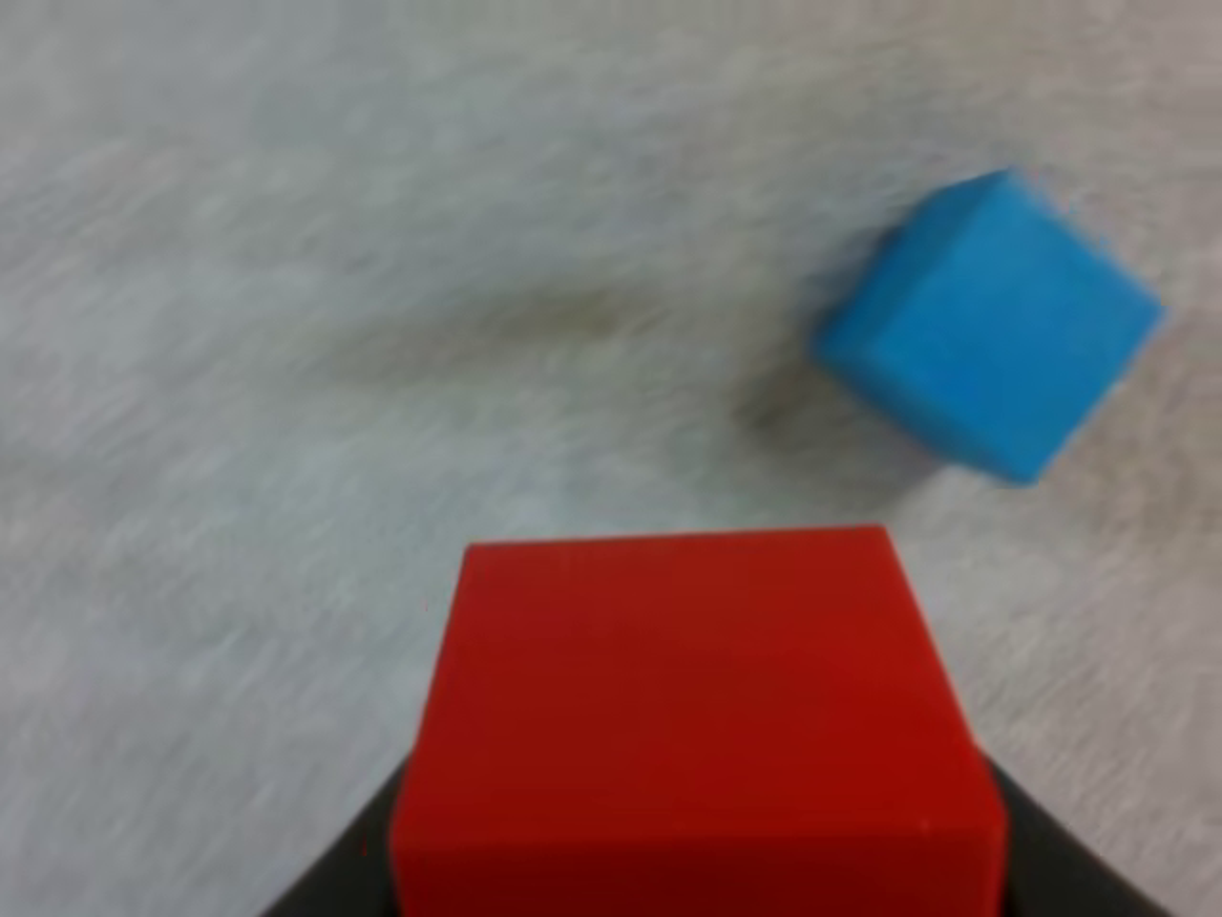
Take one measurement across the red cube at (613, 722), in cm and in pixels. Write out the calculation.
Real size ≈ 4.2 cm
Opposite edges: (422, 722), (965, 722)
Size in the image = 965 − 422 = 543 px
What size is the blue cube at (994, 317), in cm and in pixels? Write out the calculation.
Real size ≈ 4.6 cm
Opposite edges: (906, 426), (1069, 226)
Size in the image = √((1069 − 906)² + (426 − 226)²) = 258 px
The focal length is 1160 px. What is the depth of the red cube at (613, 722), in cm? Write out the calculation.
Depth = focal length × real size / size in the image = 1160 × 4.2 / 543 = 9.0 cm
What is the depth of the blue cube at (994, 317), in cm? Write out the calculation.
Depth = focal length × real size / size in the image = 1160 × 4.6 / 258 = 20.7 cm
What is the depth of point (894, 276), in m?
0.21
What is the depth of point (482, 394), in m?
0.23
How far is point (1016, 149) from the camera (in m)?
0.23
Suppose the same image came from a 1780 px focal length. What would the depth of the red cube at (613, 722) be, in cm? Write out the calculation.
Depth = focal length × real size / size in the image = 1780 × 4.2 / 543 = 13.8 cm
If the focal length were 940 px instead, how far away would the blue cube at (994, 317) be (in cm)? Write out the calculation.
Depth = focal length × real size / size in the image = 940 × 4.6 / 258 = 16.8 cm
